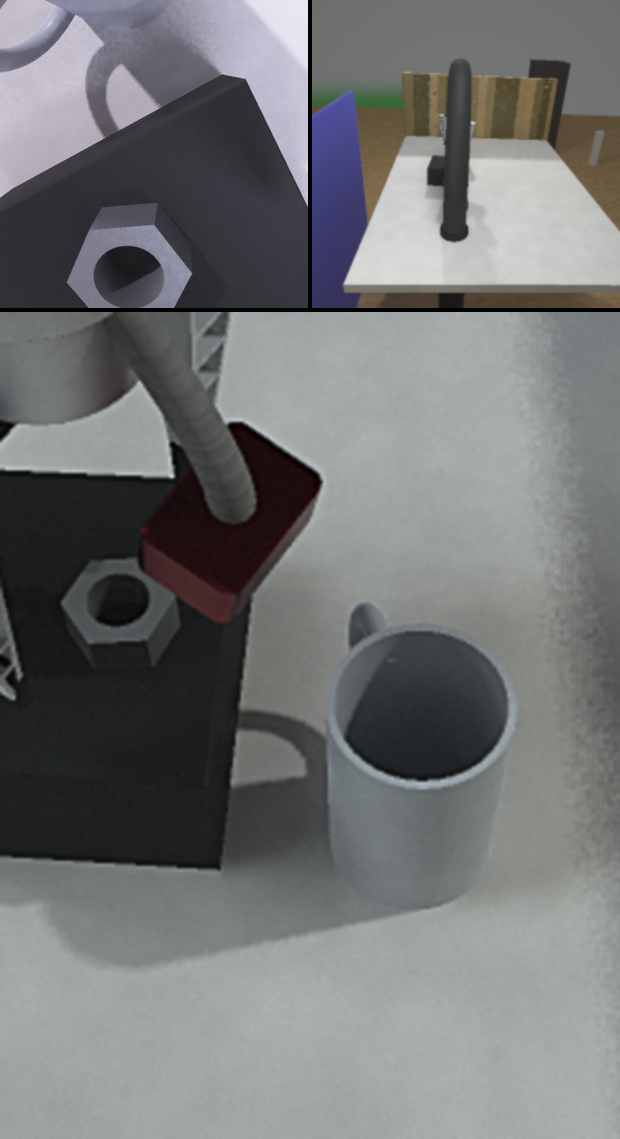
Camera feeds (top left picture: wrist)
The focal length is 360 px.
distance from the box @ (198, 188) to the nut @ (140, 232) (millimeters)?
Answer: about 30mm
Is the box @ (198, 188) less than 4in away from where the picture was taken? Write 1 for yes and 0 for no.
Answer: 0
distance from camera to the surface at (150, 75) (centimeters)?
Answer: about 20.4cm
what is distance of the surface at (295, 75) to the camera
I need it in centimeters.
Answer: about 19.8cm
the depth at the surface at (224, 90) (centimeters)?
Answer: about 12.8cm
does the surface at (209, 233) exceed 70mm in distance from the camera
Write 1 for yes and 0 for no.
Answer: 1
